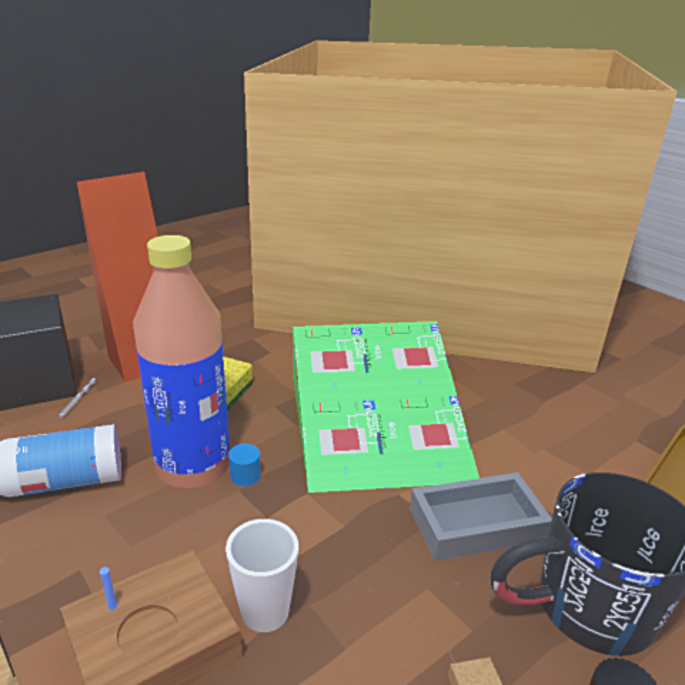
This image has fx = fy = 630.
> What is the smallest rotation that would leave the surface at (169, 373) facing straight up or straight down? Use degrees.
90 degrees
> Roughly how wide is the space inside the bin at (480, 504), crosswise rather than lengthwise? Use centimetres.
4 cm
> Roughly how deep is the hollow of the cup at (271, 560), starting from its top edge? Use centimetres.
6 cm
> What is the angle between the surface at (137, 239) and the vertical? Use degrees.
16 degrees
